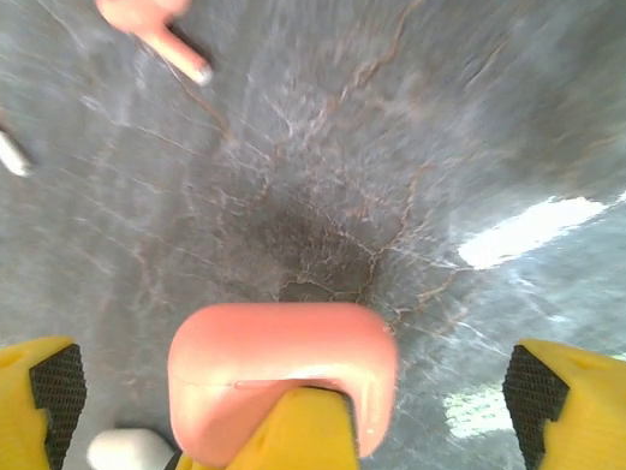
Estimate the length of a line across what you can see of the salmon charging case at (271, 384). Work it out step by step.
Physical size ≈ 5.7 cm
Endpoints: (170, 387), (394, 381)
Apparent size = sqrt((394 - 170)^2 + (387 - 381)^2) = 224 px
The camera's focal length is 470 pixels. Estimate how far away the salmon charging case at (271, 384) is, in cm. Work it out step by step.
Depth = focal length * physical size / apparent size = 470 * 5.7 / 224 = 12.0 cm
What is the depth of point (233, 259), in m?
0.165
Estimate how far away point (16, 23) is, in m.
0.148
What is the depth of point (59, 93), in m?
0.156
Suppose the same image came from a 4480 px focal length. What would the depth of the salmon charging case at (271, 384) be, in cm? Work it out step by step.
Depth = focal length * physical size / apparent size = 4480 * 5.7 / 224 = 114.0 cm
